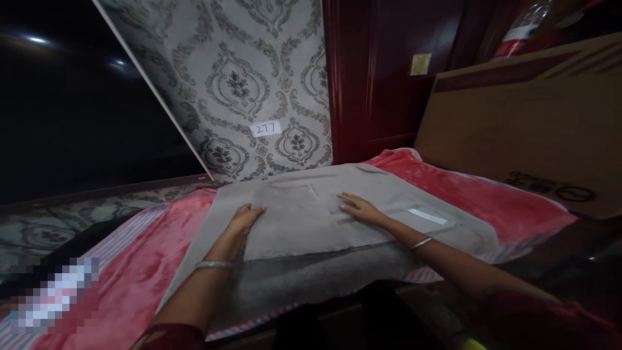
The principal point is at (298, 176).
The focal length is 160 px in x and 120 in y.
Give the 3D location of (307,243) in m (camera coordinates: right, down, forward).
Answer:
(0.020, 0.207, 0.364)

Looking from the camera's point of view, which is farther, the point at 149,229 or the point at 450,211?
the point at 149,229

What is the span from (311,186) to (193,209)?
496 millimetres

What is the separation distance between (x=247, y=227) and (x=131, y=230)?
0.58 m

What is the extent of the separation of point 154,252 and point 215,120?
23.97 inches

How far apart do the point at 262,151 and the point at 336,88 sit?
1.524 ft

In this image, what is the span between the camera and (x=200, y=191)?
0.74m

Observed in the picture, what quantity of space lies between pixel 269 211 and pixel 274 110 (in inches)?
20.70

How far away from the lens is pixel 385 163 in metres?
0.80

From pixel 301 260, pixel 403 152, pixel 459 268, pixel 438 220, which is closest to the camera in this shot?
pixel 459 268

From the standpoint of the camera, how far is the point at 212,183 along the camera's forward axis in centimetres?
77.4

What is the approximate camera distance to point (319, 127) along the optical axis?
0.73 m

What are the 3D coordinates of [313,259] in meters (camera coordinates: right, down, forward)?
(0.032, 0.255, 0.361)

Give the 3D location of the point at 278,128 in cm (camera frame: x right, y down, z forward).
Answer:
(-9.5, -27.2, 69.3)

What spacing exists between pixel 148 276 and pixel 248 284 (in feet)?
0.89

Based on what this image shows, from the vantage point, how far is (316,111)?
68.7cm

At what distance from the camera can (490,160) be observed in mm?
531

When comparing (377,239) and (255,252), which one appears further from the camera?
(377,239)

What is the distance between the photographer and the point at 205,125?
2.048 ft

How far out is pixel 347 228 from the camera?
0.43m

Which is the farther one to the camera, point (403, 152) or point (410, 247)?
point (403, 152)

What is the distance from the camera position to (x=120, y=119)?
179.1 cm

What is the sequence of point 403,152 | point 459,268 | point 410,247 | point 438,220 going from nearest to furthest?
1. point 459,268
2. point 410,247
3. point 438,220
4. point 403,152
